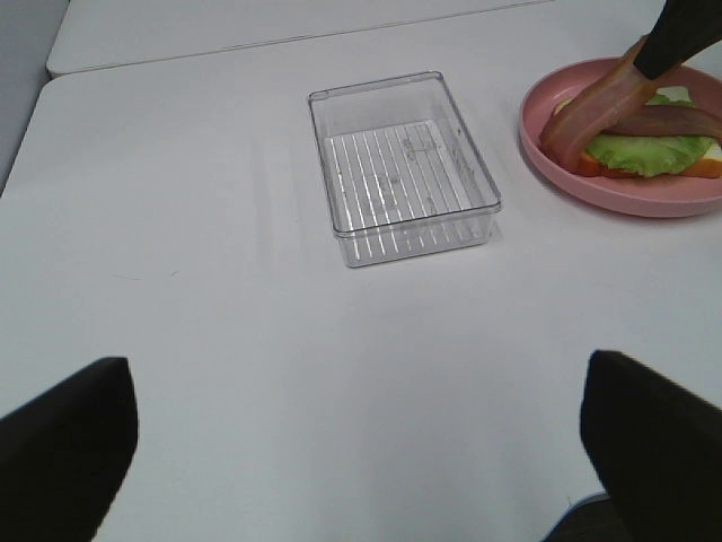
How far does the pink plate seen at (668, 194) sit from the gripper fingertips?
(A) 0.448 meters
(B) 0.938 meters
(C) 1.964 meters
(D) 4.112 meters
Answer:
A
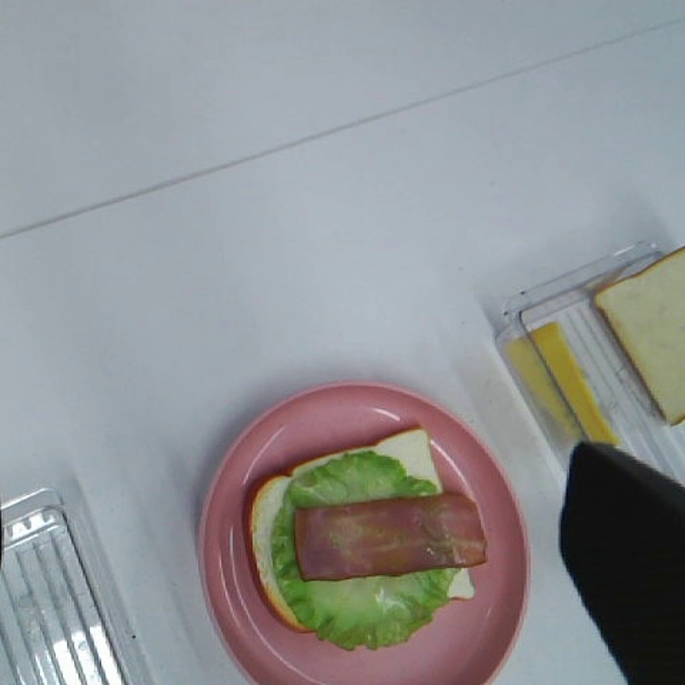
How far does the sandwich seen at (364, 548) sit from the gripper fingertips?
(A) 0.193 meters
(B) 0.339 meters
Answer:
B
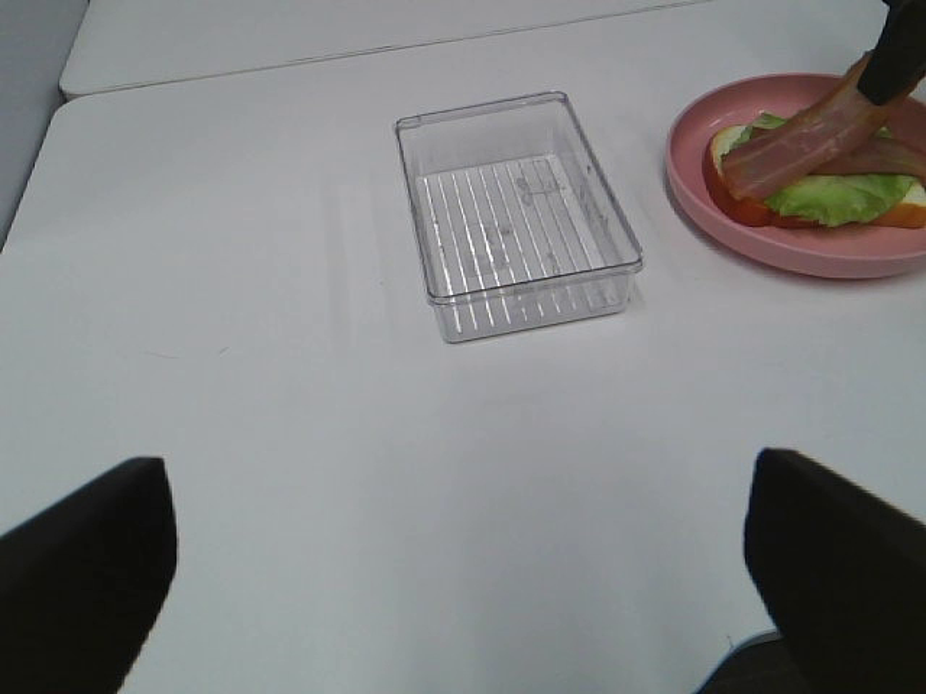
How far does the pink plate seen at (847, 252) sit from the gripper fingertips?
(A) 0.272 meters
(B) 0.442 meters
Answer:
B
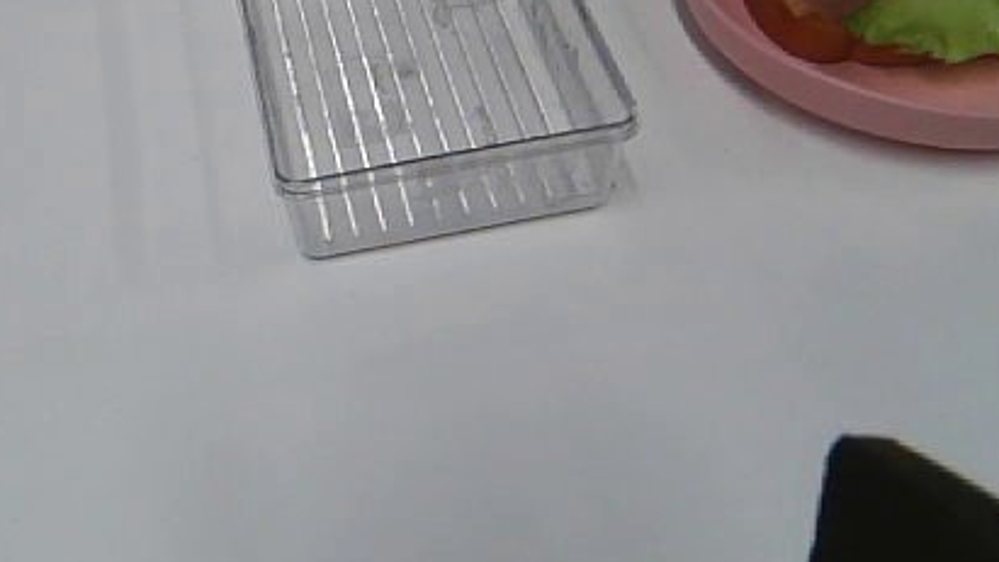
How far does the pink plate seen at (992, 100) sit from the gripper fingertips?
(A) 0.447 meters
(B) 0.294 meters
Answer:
A
